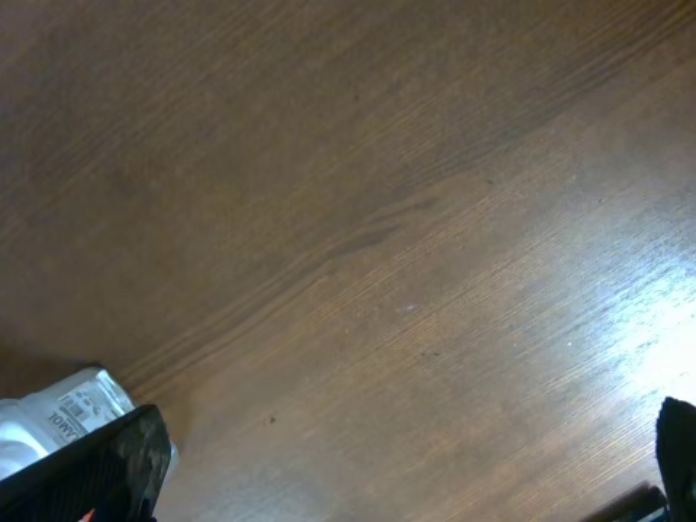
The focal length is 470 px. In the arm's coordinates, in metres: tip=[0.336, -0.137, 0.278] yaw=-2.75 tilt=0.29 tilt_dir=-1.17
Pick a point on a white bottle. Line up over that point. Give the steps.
White bottle: pixel (19, 429)
Spot straight below the gripper: (397, 252)
Error right in the picture ≈ -0.244 m
Error up in the picture ≈ -0.105 m
Picture right, in the arm's axes = (cos(yaw), sin(yaw)) = (cos(-2.75), sin(-2.75)) = (-0.924, -0.382)
Picture up, in the arm's axes = (-sin(yaw), cos(yaw)) = (0.382, -0.924)
Move = error right * picture right + error up * picture up = -0.244 * (-0.924, -0.382) + (-0.105) * (0.382, -0.924) = (0.185, 0.190) m
Goal = tip + move = (0.336, -0.137) + (0.185, 0.190) = (0.521, 0.053) m
Length of the move = sqrt(0.185^2 + 0.190^2) = 0.265 m
Lined up already (within 0.02 m)? 0.265 >= 0.02, so no
